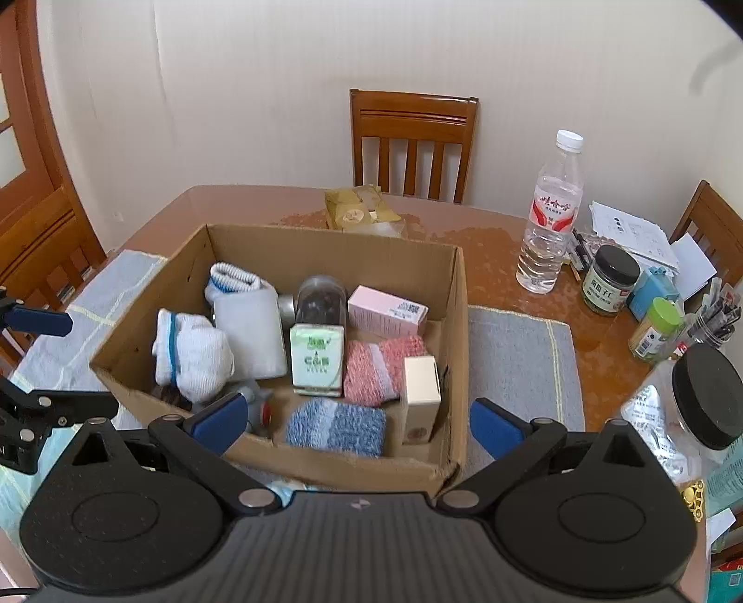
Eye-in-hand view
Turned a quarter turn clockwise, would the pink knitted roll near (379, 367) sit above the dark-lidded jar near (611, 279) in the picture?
yes

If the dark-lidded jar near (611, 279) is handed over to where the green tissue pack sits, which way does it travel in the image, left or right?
left

